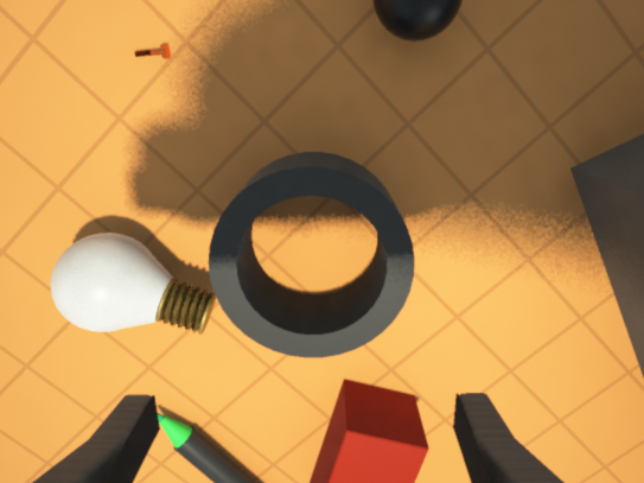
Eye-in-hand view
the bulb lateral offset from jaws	Left by 10 centimetres.
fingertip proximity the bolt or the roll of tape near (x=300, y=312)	The roll of tape.
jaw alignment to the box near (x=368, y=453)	Right by 3 centimetres, down by 12 centimetres.
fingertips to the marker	Left by 7 centimetres, down by 16 centimetres, forward by 14 centimetres.
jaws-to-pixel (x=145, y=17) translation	Left by 9 centimetres, up by 12 centimetres, forward by 15 centimetres.
